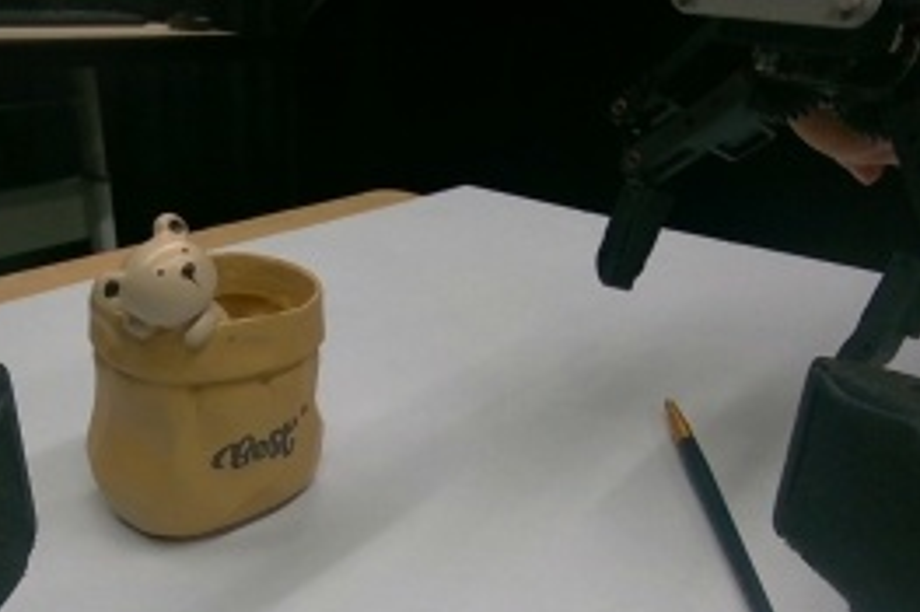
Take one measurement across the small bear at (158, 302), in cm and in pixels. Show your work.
True size ≈ 3.2 cm
Opposite edges: (129, 332), (208, 253)
Size in the image = √((208 - 129)² + (332 - 253)²) = 112 px
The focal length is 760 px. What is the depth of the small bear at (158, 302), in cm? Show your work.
Distance from the camera = focal length × true size / size in the image = 760 × 3.2 / 112 = 21.7 cm
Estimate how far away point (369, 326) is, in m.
0.433
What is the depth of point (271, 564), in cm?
25.1
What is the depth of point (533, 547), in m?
0.263
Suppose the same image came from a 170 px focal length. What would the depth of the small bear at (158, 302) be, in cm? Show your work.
Distance from the camera = focal length × true size / size in the image = 170 × 3.2 / 112 = 4.9 cm
